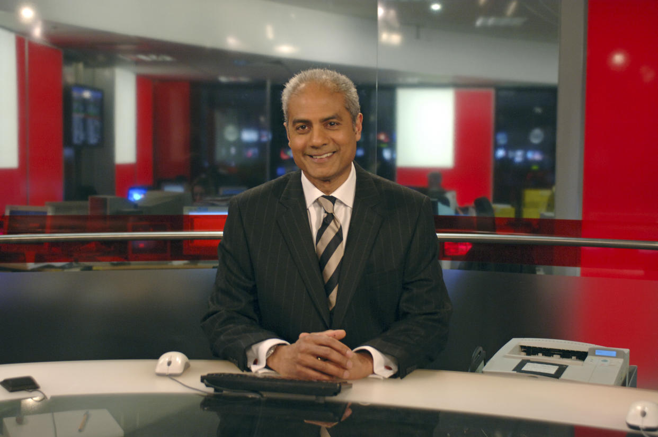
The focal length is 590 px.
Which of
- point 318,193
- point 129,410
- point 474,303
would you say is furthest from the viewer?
point 474,303

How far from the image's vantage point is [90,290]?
2.96 meters

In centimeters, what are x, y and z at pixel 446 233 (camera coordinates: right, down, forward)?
(59, 8, 295)

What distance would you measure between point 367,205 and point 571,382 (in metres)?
0.67

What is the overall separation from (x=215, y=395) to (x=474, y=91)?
3302 millimetres

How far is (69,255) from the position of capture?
125 inches

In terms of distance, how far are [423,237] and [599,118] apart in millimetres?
2402

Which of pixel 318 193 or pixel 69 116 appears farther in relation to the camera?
pixel 69 116

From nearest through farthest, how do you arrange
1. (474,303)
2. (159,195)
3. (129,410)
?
1. (129,410)
2. (474,303)
3. (159,195)

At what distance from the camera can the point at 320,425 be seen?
39.3 inches

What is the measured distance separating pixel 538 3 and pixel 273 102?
6.22 ft

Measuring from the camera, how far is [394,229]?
61.4 inches

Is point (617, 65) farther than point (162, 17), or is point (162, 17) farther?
point (162, 17)

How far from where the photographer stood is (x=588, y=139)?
138 inches

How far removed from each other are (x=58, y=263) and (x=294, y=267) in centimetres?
206

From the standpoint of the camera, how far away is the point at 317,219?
5.32 ft

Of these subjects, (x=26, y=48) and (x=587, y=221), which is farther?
(x=26, y=48)

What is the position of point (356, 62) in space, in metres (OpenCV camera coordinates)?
(0.21, -1.17, 4.43)

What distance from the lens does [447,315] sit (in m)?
1.49

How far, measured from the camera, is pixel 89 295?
9.69 ft

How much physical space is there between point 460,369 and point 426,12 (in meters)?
2.33

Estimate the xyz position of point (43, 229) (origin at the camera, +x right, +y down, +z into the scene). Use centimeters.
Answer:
(-166, 6, 341)

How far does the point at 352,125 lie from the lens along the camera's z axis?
161cm
